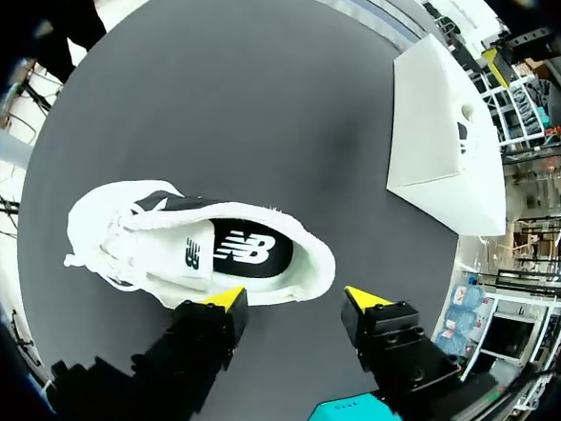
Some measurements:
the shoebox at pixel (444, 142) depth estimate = 0.18 m
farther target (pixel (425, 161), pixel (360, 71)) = pixel (360, 71)
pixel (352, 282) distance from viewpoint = 0.26 m
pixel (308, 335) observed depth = 0.24 m
